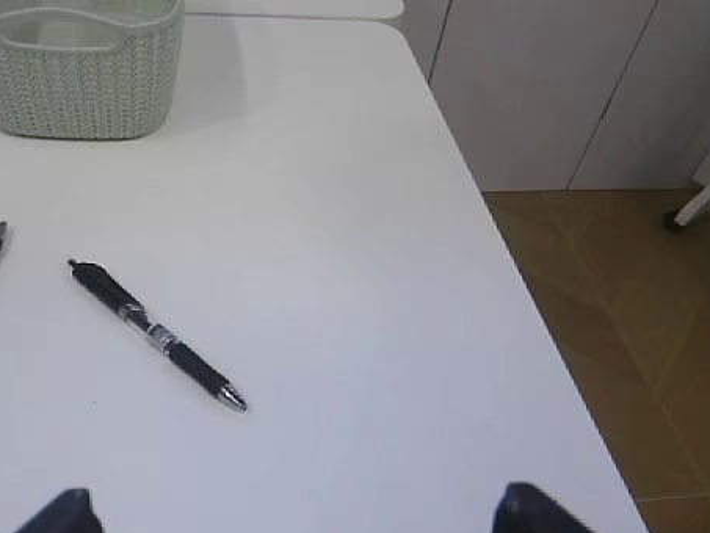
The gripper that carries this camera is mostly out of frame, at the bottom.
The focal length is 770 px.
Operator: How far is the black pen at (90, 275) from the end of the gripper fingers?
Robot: 14.1 inches.
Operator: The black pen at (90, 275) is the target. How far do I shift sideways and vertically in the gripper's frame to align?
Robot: Left by 4.4 inches / down by 3.0 inches.
